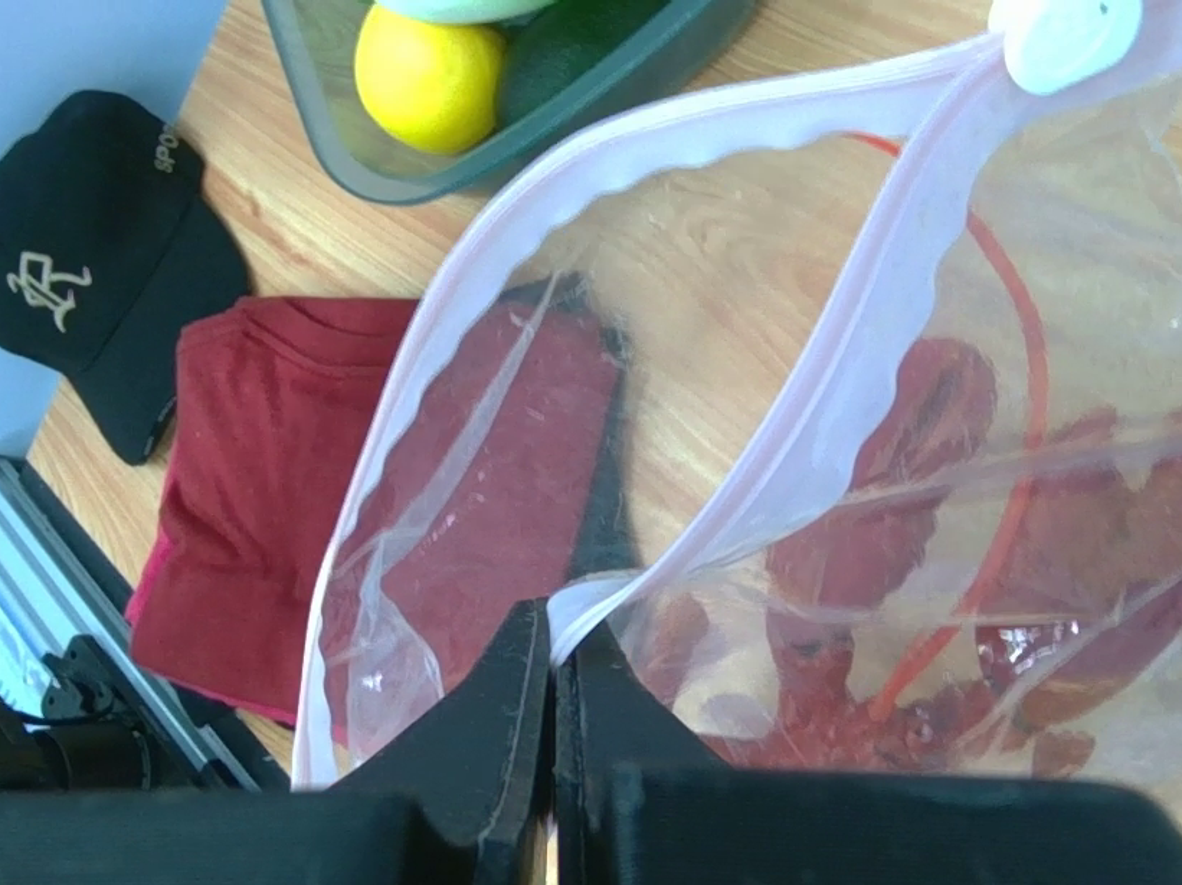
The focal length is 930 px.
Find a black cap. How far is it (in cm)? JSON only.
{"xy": [102, 242], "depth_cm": 56.9}
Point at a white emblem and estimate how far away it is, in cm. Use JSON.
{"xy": [43, 281], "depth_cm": 56.5}
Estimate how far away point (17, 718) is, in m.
0.524
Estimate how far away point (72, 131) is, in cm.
57.8
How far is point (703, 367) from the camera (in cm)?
42.0
